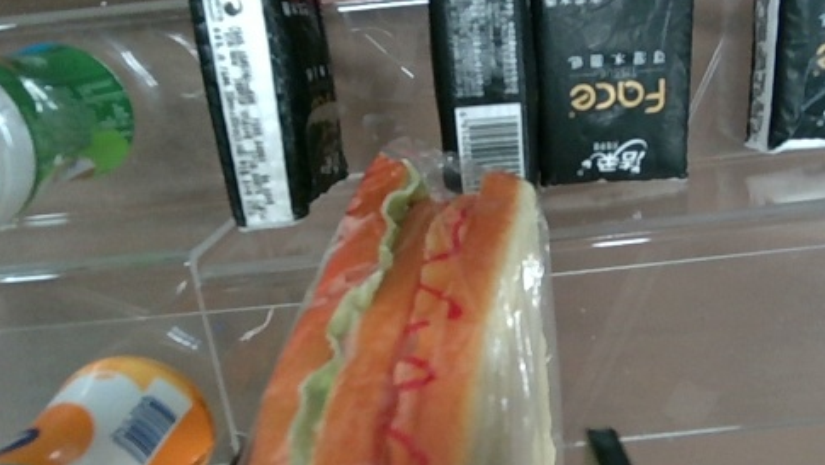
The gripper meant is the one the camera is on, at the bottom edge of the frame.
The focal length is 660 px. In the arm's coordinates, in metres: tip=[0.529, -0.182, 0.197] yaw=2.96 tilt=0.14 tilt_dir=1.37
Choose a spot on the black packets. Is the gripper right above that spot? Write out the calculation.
Black packets: pixel (611, 68)
Where the gripper would land: (465, 226)
Offset right in the picture ≈ 0.053 m
Offset up in the picture ≈ 0.083 m
Picture right, in the arm's axes = (cos(yaw), sin(yaw)) = (cos(2.96), sin(2.96)) = (-0.984, 0.181)
Picture up, in the arm's axes = (-sin(yaw), cos(yaw)) = (-0.181, -0.984)
Move = offset right · picture right + offset up · picture up = 0.053 · (-0.984, 0.181) + 0.083 · (-0.181, -0.984) = (-0.067, -0.072) m
New position = tip + move = (0.529, -0.182) + (-0.067, -0.072) = (0.462, -0.254) m
Length of the move = √((-0.067)² + (-0.072)²) = 0.098 m
Lined up (within 0.02 m)? 0.098 ≥ 0.02, so no
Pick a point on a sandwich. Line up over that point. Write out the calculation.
Sandwich: pixel (398, 401)
Where the gripper would land: (465, 226)
Offset right in the picture ≈ -0.007 m
Offset up in the picture ≈ 0.023 m, ignoring height (the point only appears below the landing spot because of the viewpoint)
Picture right, in the arm's axes = (cos(yaw), sin(yaw)) = (cos(2.96), sin(2.96)) = (-0.984, 0.181)
Picture up, in the arm's axes = (-sin(yaw), cos(yaw)) = (-0.181, -0.984)
Move = offset right · picture right + offset up · picture up = -0.007 · (-0.984, 0.181) + 0.023 · (-0.181, -0.984) = (0.003, -0.024) m
New position = tip + move = (0.529, -0.182) + (0.003, -0.024) = (0.532, -0.206) m
Length of the move = √(0.003² + (-0.024)²) = 0.024 m
Already lined up (within 0.02 m)? 0.024 ≥ 0.02, so no
